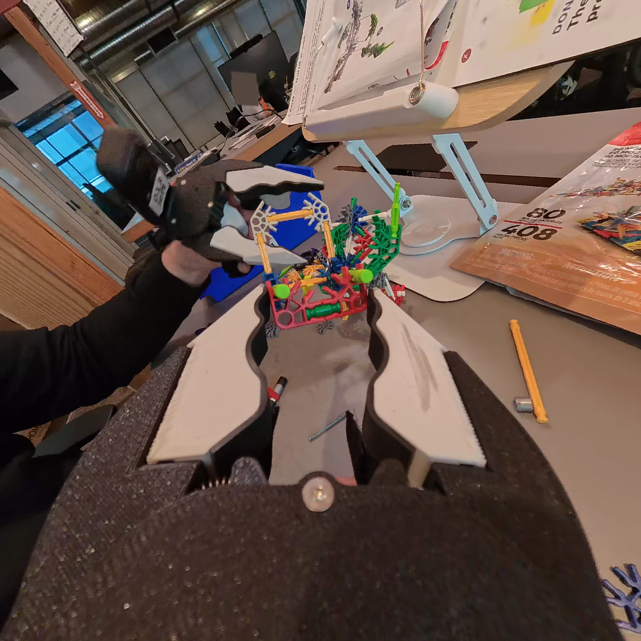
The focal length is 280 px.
Q1. Tell me: pixel (101, 367) or pixel (218, 385), which is nearer the camera?
a) pixel (218, 385) b) pixel (101, 367)
A1. a

Q2. Out of pixel (182, 302) and pixel (111, 49), which is closer in?
a) pixel (182, 302) b) pixel (111, 49)
A2. a

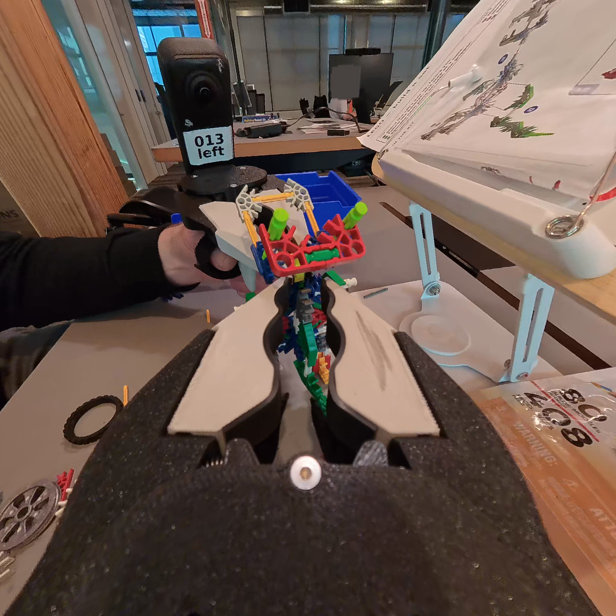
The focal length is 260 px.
Q3. Tell me: pixel (608, 262) or pixel (553, 470), which is nearer the camera?
a) pixel (553, 470) b) pixel (608, 262)
A3. b

Q4. Out of pixel (29, 172) and pixel (451, 386), which is closer in?
a) pixel (451, 386) b) pixel (29, 172)
A4. a

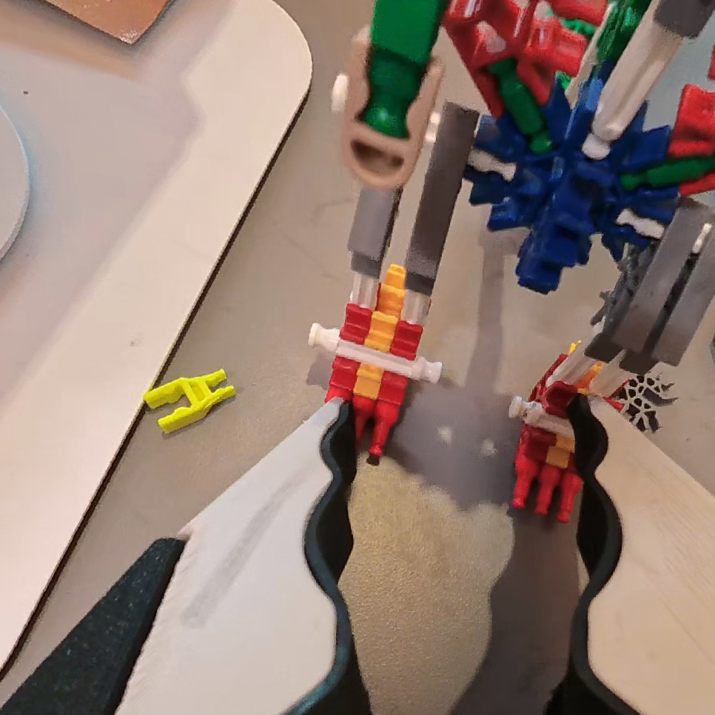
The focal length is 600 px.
Q5. Tell me: pixel (34, 605) or pixel (509, 431), which is nearer the camera?
a) pixel (34, 605) b) pixel (509, 431)
A5. a

Q6. Out of pixel (118, 18) and pixel (320, 568), which is closer in?
a) pixel (320, 568) b) pixel (118, 18)
A6. a

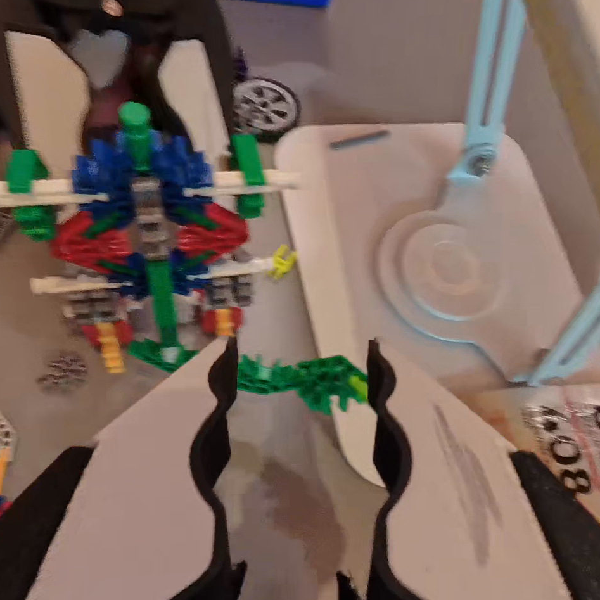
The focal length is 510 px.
Q7. Tell me: pixel (353, 379) or pixel (232, 533), which is nearer the camera?
a) pixel (232, 533) b) pixel (353, 379)
A7. b

Q8. Out of pixel (478, 100) and pixel (39, 361), which is closer in?
a) pixel (39, 361) b) pixel (478, 100)
A8. a

